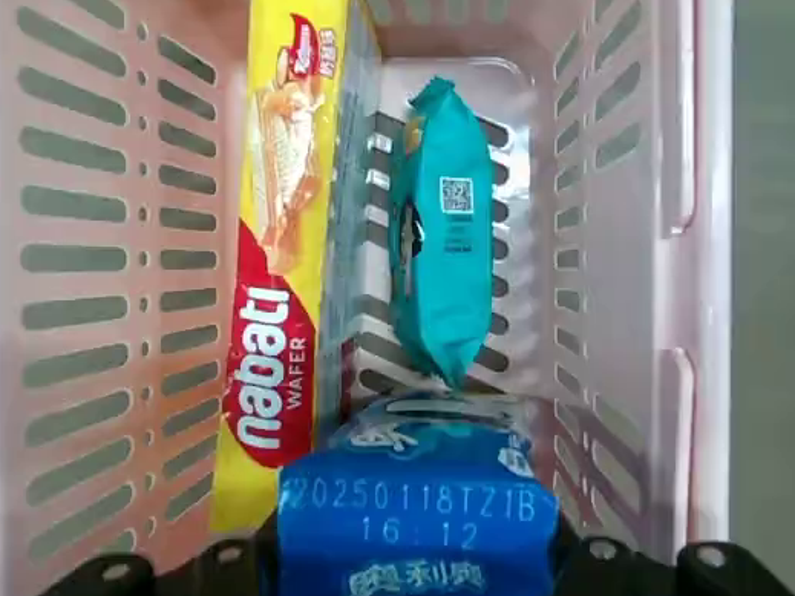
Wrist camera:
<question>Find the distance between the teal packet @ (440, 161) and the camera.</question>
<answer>Maybe 9.4 in.</answer>
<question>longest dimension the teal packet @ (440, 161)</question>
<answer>Roughly 4.7 in at its longest.</answer>
